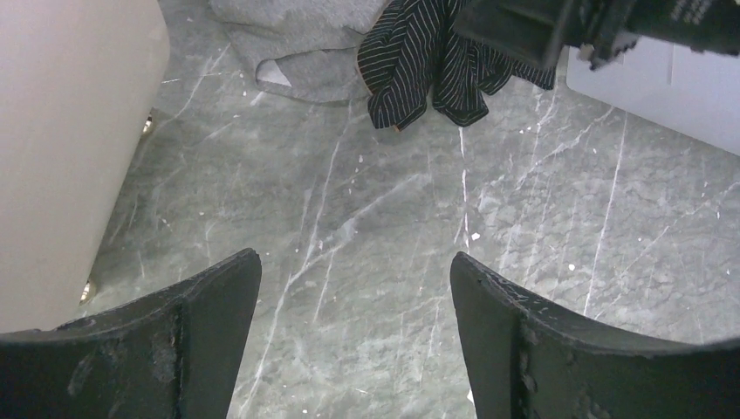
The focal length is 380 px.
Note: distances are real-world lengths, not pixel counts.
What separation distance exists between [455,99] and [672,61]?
0.245 m

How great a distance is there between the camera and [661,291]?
0.405 m

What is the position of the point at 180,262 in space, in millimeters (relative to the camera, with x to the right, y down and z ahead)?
(-143, 38, 283)

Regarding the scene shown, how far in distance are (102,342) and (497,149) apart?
0.364 meters

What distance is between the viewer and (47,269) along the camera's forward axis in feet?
0.456

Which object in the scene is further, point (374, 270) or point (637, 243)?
point (637, 243)

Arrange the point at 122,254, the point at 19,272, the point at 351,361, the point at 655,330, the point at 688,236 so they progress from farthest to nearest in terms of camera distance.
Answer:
the point at 688,236 → the point at 655,330 → the point at 351,361 → the point at 122,254 → the point at 19,272

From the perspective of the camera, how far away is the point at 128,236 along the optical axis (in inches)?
10.85

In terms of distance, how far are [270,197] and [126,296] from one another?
4.96 inches

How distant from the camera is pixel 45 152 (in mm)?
129

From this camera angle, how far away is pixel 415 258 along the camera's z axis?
33.4 centimetres

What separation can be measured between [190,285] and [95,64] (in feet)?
0.339

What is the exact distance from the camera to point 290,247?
1.005 ft

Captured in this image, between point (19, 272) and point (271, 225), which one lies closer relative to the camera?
point (19, 272)

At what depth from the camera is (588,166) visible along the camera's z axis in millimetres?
400

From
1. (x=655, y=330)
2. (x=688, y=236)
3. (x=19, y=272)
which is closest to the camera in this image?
(x=19, y=272)

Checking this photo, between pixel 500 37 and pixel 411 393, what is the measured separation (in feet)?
0.910

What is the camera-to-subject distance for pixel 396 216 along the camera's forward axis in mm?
334

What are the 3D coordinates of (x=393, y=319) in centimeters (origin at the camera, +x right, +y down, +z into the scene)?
(2.1, 9.2, 32.2)

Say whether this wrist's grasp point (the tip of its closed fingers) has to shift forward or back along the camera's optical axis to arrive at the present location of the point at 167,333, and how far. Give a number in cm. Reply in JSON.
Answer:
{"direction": "back", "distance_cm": 6.9}

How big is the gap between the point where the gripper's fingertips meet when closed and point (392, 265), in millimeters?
182

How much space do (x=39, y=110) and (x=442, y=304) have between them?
29.8cm

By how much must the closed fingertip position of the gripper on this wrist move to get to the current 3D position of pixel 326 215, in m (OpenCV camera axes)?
(-0.029, -0.015, 0.168)

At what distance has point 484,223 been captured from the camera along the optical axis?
1.172 feet

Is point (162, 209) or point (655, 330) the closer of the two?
point (162, 209)

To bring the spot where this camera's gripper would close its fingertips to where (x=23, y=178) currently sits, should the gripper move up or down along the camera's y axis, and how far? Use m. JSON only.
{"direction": "up", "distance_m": 0.028}

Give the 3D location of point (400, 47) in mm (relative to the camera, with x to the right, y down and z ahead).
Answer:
(24, -128, 294)
